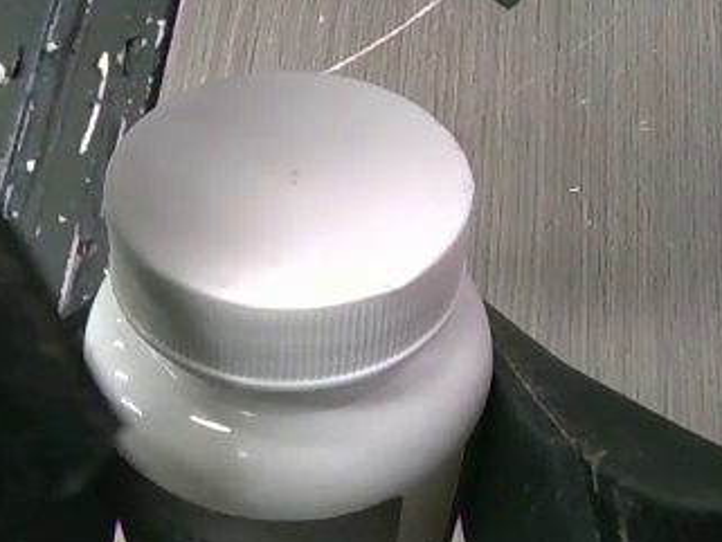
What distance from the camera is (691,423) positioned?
281mm

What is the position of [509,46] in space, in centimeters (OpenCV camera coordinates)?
(5.7, -8.6, 33.7)

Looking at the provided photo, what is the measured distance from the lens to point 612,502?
7.0 centimetres

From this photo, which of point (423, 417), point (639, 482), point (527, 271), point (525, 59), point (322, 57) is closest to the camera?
point (639, 482)

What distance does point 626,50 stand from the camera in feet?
1.066

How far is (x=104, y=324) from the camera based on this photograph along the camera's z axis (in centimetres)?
10.0

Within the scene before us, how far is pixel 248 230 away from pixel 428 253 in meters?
0.017

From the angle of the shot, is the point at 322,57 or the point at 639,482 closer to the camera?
the point at 639,482

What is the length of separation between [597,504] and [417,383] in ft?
0.086

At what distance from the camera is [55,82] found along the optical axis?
38.4 centimetres

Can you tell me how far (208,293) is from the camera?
0.080m

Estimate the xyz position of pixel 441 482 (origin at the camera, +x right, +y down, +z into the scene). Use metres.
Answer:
(0.009, 0.024, 0.104)

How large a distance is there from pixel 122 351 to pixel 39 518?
0.020 metres

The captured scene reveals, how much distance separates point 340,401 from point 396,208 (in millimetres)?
20

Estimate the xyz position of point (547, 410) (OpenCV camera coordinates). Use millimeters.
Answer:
(19, 14, 95)

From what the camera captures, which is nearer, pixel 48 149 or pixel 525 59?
pixel 525 59

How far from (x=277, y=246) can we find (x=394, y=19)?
28.8 centimetres

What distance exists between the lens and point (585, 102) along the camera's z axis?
0.322 meters

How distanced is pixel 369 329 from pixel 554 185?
0.803 ft

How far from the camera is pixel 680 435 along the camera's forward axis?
0.089 m

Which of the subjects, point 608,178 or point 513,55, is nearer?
point 608,178

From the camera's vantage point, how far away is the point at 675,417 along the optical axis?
283mm

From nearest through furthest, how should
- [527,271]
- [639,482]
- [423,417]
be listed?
1. [639,482]
2. [423,417]
3. [527,271]
